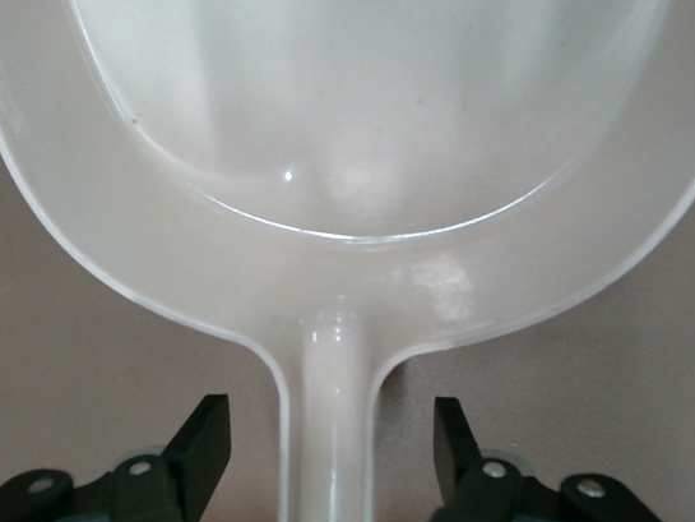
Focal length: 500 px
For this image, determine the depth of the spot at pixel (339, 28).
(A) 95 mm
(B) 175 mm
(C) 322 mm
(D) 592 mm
B
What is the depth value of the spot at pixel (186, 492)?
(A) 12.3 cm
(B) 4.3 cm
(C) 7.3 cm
A
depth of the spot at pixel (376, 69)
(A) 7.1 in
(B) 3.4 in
A
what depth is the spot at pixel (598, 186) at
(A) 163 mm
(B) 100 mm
A
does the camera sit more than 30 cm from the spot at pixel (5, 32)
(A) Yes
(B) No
B
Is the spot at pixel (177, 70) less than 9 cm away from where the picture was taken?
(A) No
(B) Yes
A
